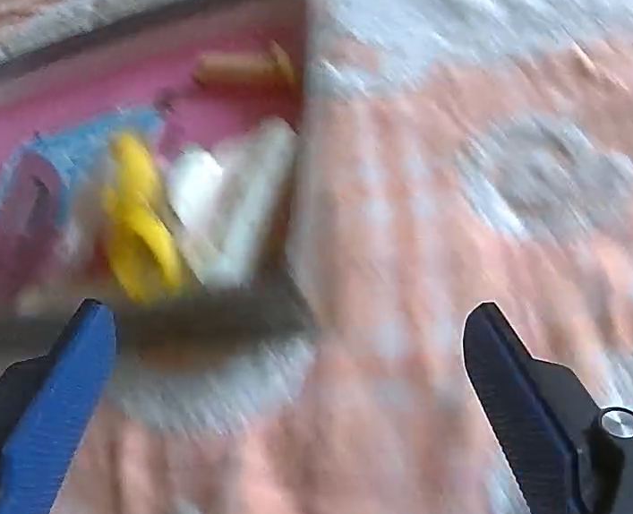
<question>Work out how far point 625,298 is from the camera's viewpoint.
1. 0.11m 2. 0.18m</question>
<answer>2. 0.18m</answer>
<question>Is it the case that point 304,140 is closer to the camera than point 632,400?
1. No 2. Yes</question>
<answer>1. No</answer>
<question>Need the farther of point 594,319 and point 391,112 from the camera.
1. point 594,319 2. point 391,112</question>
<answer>2. point 391,112</answer>
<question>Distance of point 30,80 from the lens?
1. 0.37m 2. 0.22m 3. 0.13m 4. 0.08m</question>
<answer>1. 0.37m</answer>
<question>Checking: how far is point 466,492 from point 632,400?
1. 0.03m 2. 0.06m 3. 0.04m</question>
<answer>2. 0.06m</answer>
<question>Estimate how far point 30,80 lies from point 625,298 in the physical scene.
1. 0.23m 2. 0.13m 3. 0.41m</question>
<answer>3. 0.41m</answer>
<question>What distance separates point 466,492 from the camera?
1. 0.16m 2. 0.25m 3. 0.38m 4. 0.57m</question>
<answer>1. 0.16m</answer>
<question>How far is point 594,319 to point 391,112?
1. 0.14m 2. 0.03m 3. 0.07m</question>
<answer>1. 0.14m</answer>
